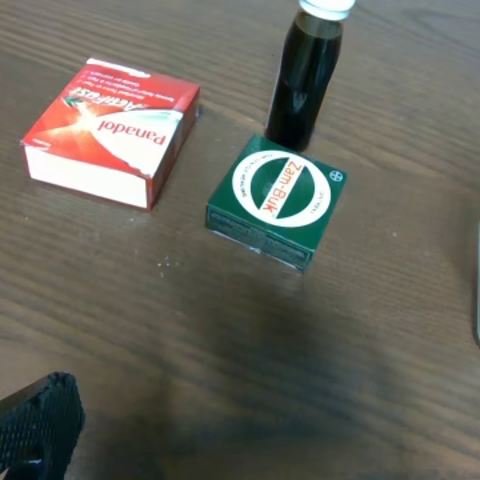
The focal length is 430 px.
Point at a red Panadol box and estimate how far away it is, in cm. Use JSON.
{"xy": [104, 139], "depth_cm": 23.4}
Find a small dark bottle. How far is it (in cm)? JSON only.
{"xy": [312, 47], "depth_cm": 23.7}
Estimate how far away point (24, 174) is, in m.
0.245
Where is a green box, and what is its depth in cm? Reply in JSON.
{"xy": [274, 200], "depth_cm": 23.7}
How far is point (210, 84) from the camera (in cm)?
32.2
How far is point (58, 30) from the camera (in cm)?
32.6
